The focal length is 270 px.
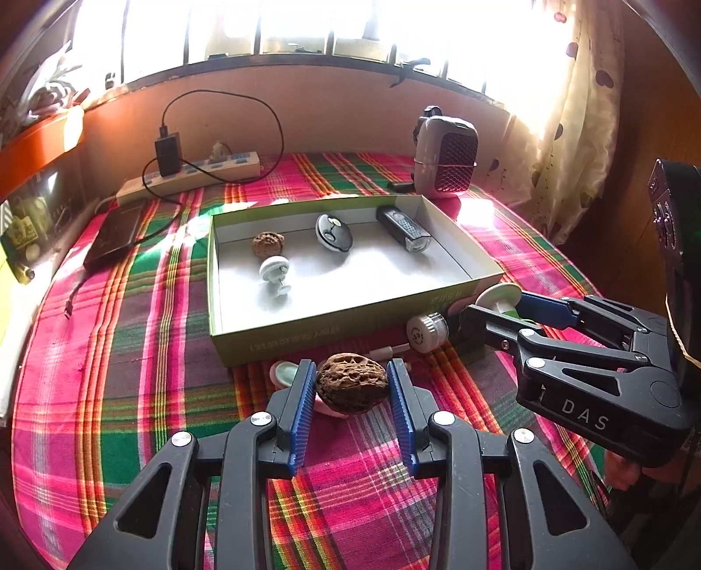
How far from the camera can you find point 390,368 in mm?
111

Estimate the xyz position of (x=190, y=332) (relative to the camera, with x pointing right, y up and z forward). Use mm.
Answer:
(-120, -26, 177)

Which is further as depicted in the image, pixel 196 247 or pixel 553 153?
pixel 553 153

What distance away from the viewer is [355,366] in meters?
0.108

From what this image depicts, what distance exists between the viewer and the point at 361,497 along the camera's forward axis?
11.8 centimetres

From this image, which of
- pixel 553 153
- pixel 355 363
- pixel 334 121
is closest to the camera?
pixel 355 363

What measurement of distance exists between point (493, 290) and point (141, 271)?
30.5 centimetres

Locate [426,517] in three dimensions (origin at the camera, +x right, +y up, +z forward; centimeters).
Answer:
(4.3, -12.3, 11.0)

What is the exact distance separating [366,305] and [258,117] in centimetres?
46.5

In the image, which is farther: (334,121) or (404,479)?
(334,121)

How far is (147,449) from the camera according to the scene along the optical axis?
4.40 inches

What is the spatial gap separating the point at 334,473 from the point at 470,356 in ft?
0.433

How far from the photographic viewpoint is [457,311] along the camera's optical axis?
8.40 inches

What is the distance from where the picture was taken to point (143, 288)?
19.9 cm

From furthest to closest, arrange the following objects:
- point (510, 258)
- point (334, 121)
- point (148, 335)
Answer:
point (334, 121) → point (510, 258) → point (148, 335)

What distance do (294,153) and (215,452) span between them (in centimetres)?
55.1

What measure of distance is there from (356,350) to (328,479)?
0.089 metres

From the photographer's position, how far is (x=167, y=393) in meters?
0.141

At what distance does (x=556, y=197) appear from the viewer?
0.585 meters

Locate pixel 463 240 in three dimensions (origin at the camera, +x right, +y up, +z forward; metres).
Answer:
(0.116, 0.060, 0.258)

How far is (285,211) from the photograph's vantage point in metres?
0.253

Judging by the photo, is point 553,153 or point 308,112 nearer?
point 308,112

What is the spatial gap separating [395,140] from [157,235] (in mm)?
521
